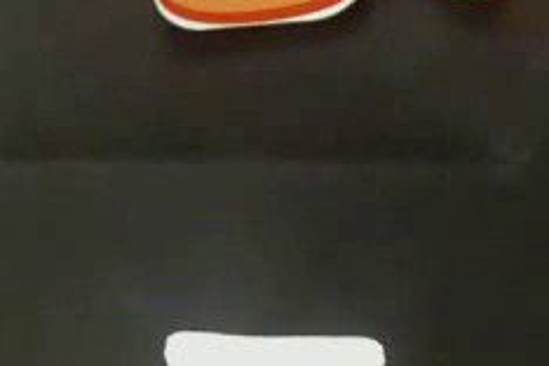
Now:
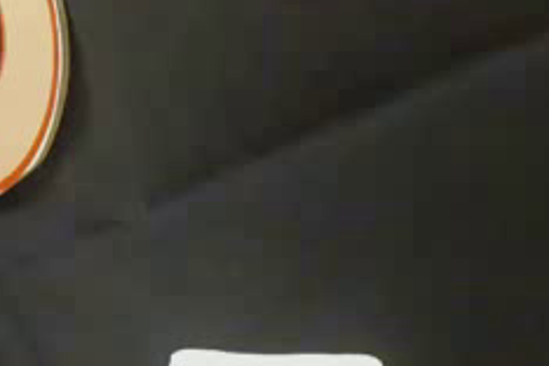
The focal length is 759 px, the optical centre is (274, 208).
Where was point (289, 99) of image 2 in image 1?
[133, 127]
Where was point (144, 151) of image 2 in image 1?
[2, 118]
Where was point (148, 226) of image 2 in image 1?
out of view
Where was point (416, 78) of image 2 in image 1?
[234, 152]
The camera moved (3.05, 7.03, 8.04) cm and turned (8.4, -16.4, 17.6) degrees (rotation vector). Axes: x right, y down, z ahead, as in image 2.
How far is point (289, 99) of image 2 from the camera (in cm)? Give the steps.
Same point in image 1: (133, 127)
Lens distortion: too large to triangulate
Estimated depth ≈ 32.6 cm
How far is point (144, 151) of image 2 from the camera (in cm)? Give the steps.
Same point in image 1: (2, 118)
Lens distortion: too large to triangulate
Estimated depth ≈ 38.9 cm
